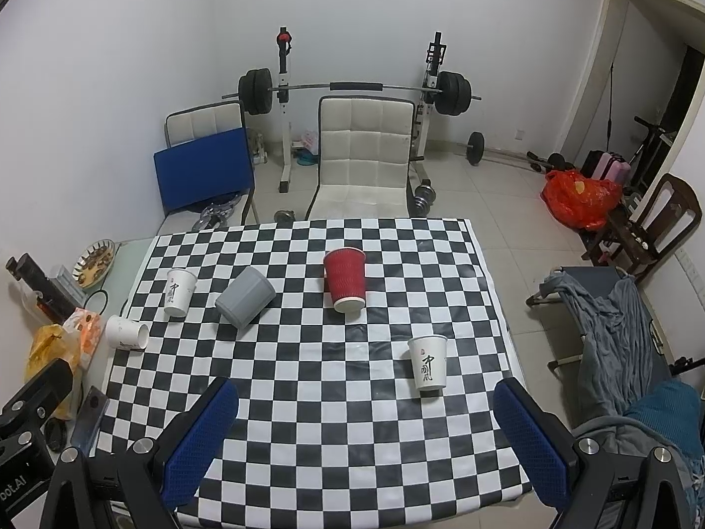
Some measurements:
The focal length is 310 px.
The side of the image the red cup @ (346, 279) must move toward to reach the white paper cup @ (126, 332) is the left.
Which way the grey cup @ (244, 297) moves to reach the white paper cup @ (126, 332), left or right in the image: left.
